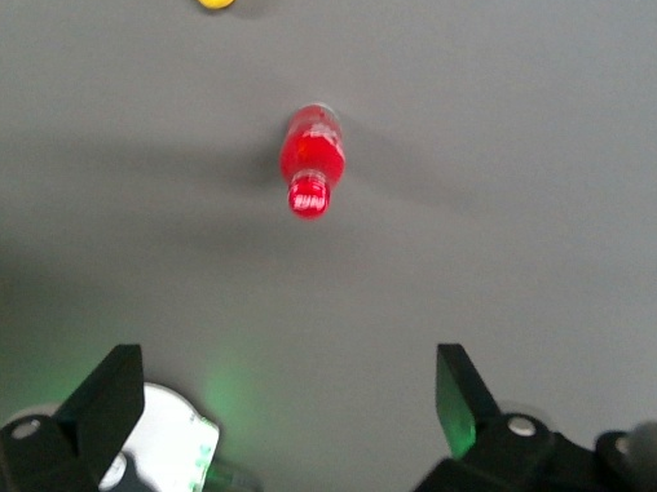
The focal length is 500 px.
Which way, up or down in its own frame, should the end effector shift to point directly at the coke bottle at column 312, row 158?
up

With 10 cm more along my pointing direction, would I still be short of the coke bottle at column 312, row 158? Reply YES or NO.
YES

